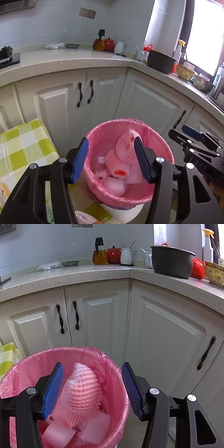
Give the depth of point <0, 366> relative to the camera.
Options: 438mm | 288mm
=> 288mm
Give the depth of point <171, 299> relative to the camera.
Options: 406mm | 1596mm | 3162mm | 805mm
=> 406mm
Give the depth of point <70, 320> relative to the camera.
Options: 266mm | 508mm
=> 508mm
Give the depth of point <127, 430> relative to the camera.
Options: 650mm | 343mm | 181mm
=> 650mm
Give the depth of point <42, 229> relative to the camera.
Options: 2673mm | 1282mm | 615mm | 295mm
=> 615mm
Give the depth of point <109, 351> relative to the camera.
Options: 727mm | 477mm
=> 727mm
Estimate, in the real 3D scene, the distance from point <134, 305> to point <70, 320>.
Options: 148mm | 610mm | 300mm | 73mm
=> 300mm
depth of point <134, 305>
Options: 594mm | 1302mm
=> 594mm
